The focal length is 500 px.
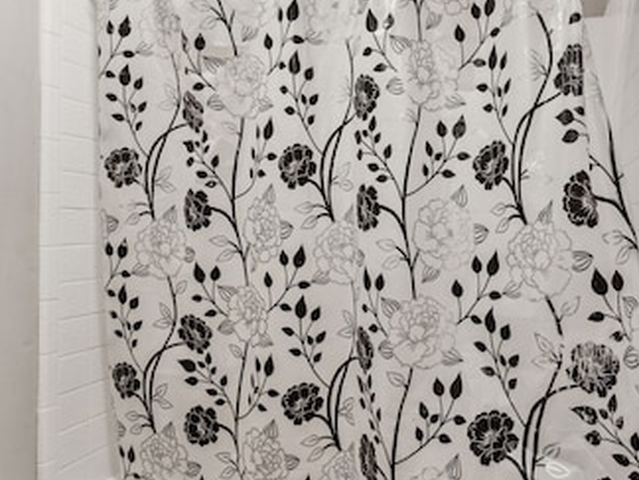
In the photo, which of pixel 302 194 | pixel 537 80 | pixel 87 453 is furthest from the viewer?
pixel 87 453

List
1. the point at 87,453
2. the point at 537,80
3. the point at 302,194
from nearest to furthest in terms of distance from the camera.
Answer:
the point at 537,80, the point at 302,194, the point at 87,453

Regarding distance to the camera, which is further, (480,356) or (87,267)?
(87,267)

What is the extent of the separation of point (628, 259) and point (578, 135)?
0.93 ft

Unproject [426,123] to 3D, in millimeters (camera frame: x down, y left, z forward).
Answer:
(-280, -265, 1164)

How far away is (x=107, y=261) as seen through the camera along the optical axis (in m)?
1.55

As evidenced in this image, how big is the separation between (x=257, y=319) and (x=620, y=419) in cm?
91

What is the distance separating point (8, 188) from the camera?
140cm

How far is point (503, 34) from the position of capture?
1.09m

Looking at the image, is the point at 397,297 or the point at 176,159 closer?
the point at 397,297

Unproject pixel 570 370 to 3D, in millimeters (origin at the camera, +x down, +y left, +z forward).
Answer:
(284, -551, 1012)

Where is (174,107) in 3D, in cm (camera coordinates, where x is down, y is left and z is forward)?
(-37, 39, 146)

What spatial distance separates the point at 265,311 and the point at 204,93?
2.02 feet

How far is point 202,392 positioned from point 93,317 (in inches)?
16.4

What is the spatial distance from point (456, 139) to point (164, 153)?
32.2 inches

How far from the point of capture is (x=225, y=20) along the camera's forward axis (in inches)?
55.0

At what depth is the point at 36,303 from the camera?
4.82ft

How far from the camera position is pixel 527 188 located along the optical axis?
1.05 meters

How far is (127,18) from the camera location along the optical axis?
59.7 inches

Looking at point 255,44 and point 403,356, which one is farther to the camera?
point 255,44

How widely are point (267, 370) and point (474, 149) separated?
0.79 meters

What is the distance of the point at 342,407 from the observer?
51.0 inches

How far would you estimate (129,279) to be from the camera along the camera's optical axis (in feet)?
4.99
